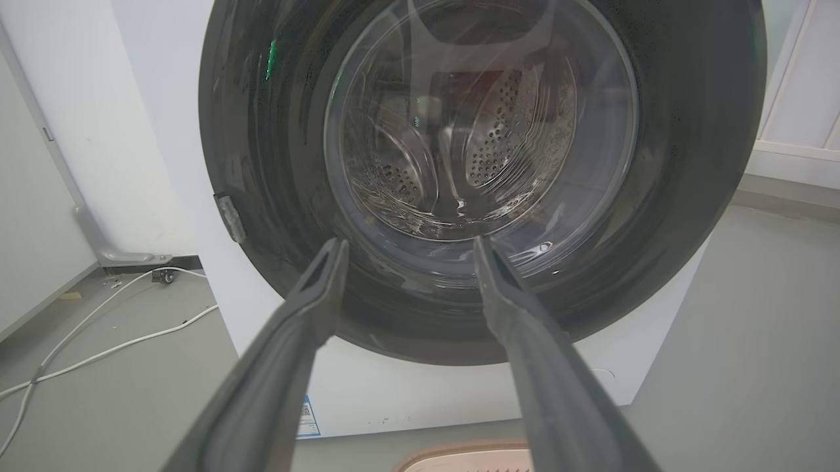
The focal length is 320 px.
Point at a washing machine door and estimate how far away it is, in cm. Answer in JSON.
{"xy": [275, 163], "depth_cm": 29.0}
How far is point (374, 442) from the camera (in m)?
0.530
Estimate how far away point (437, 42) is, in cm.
29.5
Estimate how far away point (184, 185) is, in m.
0.310
